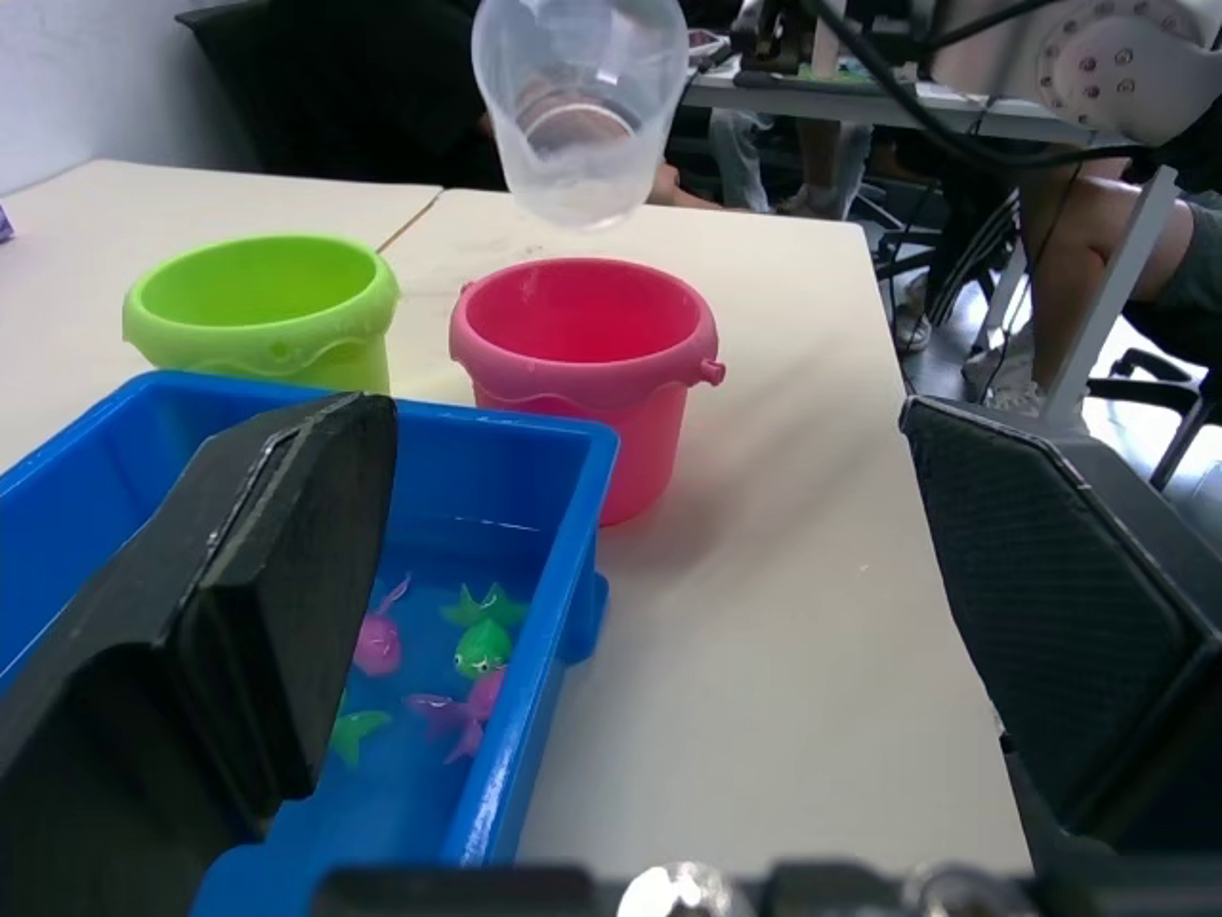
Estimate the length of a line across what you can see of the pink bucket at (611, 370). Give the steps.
True size ≈ 11.0 cm
Edge pixels: (505, 269), (679, 435)
Apparent size = √((679 - 505)² + (435 - 269)²) = 240 px
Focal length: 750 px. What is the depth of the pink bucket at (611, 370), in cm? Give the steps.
Depth = focal length × true size / apparent size = 750 × 11.0 / 240 = 34.4 cm
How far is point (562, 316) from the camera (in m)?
0.357
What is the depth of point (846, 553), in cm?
32.1
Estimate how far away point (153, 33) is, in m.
0.815
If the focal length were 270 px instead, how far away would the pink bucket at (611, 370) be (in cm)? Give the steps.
Depth = focal length × true size / apparent size = 270 × 11.0 / 240 = 12.4 cm
